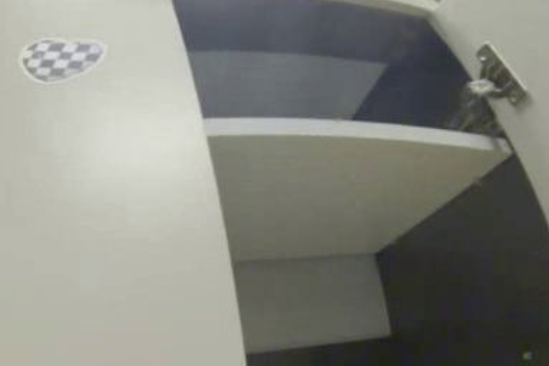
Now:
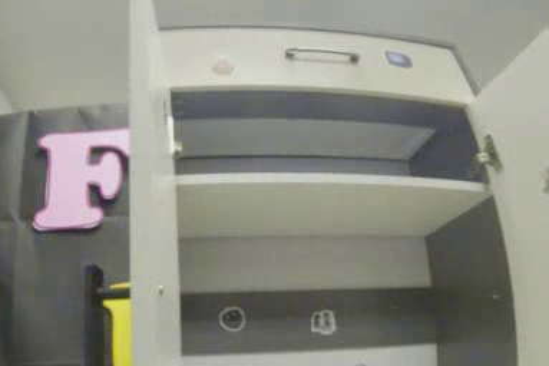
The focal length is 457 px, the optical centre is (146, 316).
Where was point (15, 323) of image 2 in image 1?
out of view
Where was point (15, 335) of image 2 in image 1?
out of view
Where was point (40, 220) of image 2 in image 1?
out of view
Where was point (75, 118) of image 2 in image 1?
out of view
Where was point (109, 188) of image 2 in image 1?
out of view
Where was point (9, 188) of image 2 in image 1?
out of view
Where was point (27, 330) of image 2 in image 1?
out of view
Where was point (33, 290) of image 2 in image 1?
out of view
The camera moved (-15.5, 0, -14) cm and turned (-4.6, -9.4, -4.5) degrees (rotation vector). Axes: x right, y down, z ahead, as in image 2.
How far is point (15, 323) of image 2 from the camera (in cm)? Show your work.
Match in image 1: out of view, so can't triangulate
Estimated depth ≈ 85.1 cm
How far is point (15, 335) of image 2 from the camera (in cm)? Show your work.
Match in image 1: out of view, so can't triangulate
Estimated depth ≈ 84.8 cm
